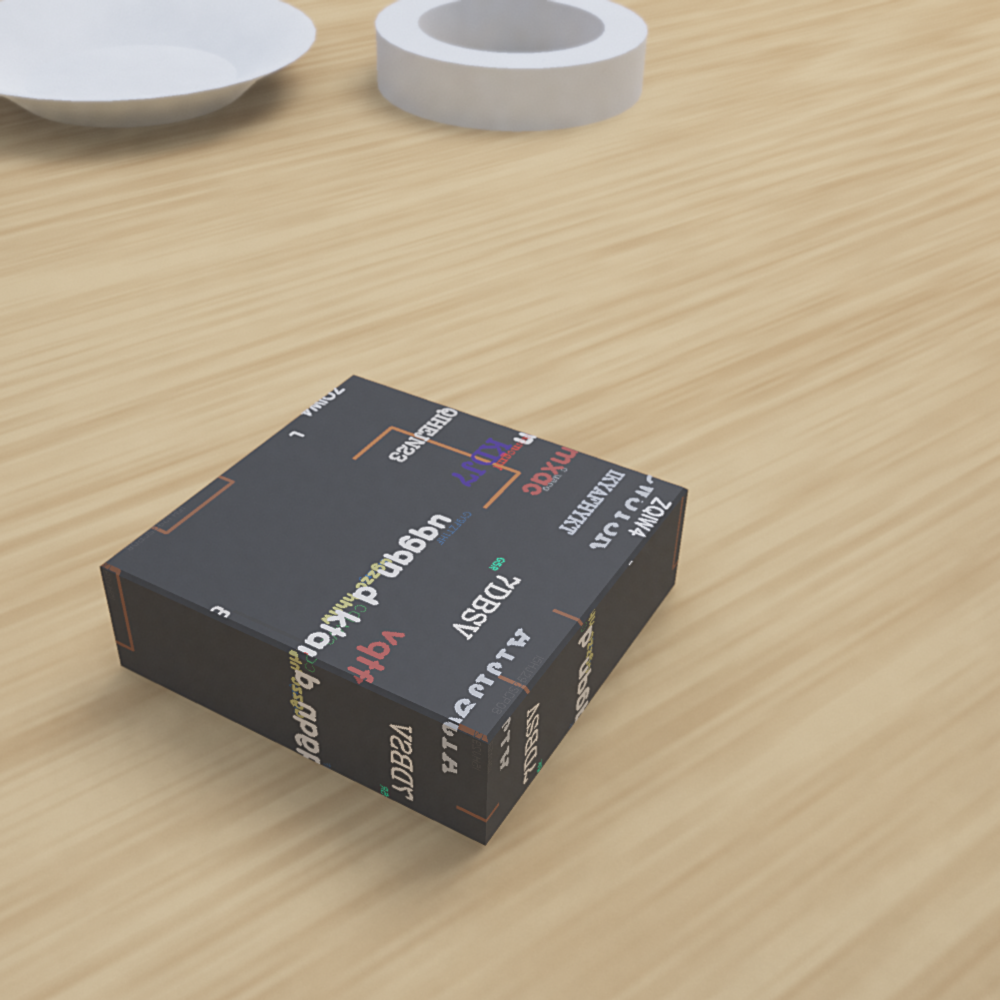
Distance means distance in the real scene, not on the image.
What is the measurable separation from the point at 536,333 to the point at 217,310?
0.09 meters

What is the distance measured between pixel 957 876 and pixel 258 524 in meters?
0.14

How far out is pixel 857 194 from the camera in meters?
0.44

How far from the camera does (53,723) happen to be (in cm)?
23.5

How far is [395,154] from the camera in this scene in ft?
1.51

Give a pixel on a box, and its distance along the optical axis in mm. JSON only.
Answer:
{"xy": [402, 595], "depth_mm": 226}

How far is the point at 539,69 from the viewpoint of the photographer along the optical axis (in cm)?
46.8

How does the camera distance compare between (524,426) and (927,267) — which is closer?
(524,426)

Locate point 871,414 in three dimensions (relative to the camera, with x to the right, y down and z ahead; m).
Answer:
(0.096, -0.022, 0.328)

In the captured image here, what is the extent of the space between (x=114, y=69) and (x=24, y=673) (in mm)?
347

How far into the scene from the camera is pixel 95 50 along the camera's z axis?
0.53 meters

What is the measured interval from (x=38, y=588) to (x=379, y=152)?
0.819ft

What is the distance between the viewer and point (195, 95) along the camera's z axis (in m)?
0.46

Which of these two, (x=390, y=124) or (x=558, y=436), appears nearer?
(x=558, y=436)

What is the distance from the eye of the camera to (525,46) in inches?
21.75

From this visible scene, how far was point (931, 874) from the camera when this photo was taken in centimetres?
21.3

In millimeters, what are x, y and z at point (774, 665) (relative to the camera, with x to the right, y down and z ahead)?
(55, 33, 252)

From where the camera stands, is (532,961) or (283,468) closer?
(532,961)
